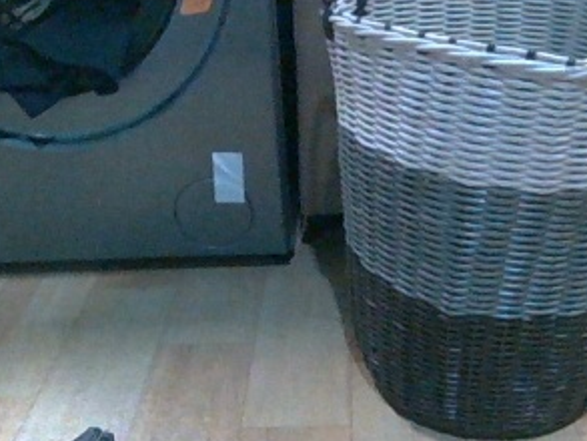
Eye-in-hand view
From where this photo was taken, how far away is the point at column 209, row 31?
Roughly 100.2 cm from the viewpoint.
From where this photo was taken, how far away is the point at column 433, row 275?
Roughly 75.8 cm from the viewpoint.
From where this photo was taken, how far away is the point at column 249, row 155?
Roughly 107.8 cm from the viewpoint.
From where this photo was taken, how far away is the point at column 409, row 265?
Roughly 77.4 cm from the viewpoint.
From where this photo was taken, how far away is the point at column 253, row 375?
Roughly 92.8 cm from the viewpoint.
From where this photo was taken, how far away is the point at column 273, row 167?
Roughly 108.8 cm from the viewpoint.
